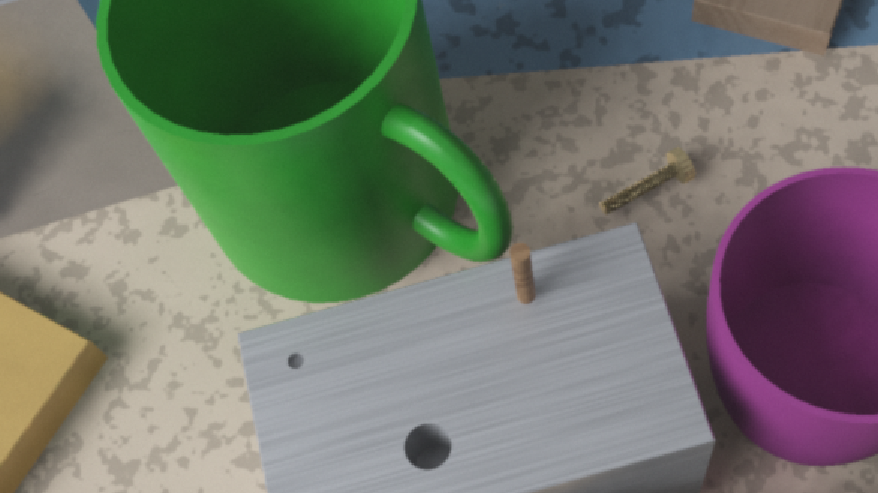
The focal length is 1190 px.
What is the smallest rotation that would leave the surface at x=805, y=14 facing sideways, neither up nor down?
90°

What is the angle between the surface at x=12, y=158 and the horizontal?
90°

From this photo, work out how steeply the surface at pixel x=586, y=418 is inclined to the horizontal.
0°

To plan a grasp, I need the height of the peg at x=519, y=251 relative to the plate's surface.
0.03m

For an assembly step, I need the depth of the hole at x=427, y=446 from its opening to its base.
0.02m

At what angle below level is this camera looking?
63°

